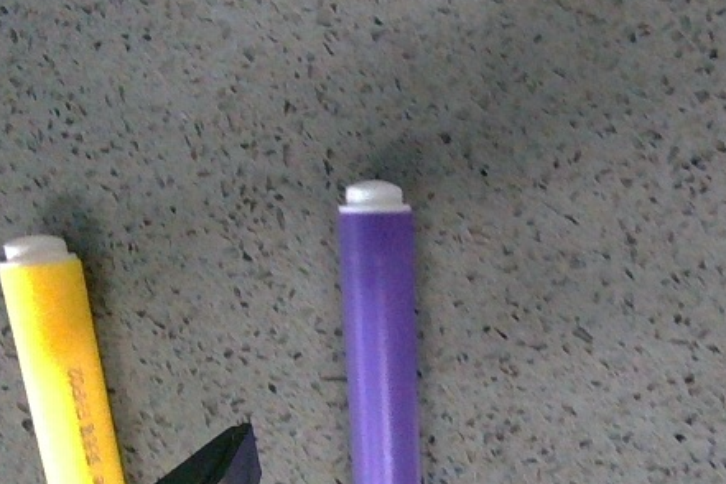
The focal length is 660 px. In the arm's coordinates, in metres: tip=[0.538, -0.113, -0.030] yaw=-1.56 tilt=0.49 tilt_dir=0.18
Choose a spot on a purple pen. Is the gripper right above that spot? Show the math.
Purple pen: at (376, 221)
Going straight down, the gripper lands at: (509, 400)
Gap right in the picture ≈ -0.028 m
Gap up in the picture ≈ 0.037 m
Picture right, in the arm's axes = (cos(yaw), sin(yaw)) = (cos(-1.56), sin(-1.56)) = (0.011, -1.000)
Picture up, in the arm's axes = (-sin(yaw), cos(yaw)) = (1.000, 0.011)
Move = gap right * picture right + gap up * picture up = -0.028 * (0.011, -1.000) + 0.037 * (1.000, 0.011) = (0.037, 0.028) m
Goal = tip + move = (0.538, -0.113) + (0.037, 0.028) = (0.575, -0.085) m
Length of the move = sqrt(0.037^2 + 0.028^2) = 0.046 m
Lined up (within 0.02 m)? 0.046 >= 0.02, so no
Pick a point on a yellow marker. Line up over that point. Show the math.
Yellow marker: at (43, 279)
Going straight down, the gripper lands at: (509, 400)
Gap right in the picture ≈ -0.100 m
Gap up in the picture ≈ 0.024 m
Picture right, in the arm's axes = (cos(yaw), sin(yaw)) = (cos(-1.56), sin(-1.56)) = (0.011, -1.000)
Picture up, in the arm's axes = (-sin(yaw), cos(yaw)) = (1.000, 0.011)
Move = gap right * picture right + gap up * picture up = -0.100 * (0.011, -1.000) + 0.024 * (1.000, 0.011) = (0.023, 0.100) m
Goal = tip + move = (0.538, -0.113) + (0.023, 0.100) = (0.561, -0.013) m
Length of the move = sqrt(0.023^2 + 0.100^2) = 0.103 m
Lined up before the move (within 0.02 m)? 0.103 >= 0.02, so no
